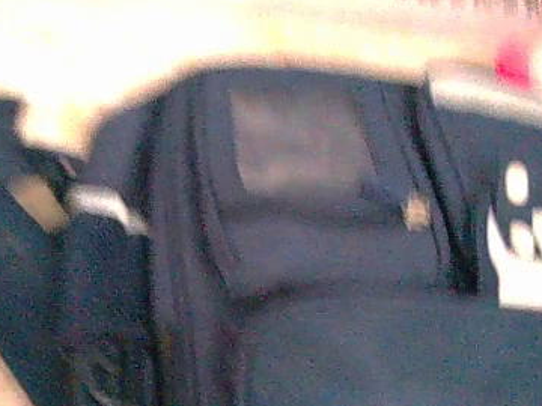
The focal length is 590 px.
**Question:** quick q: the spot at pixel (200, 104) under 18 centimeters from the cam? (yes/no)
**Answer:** no

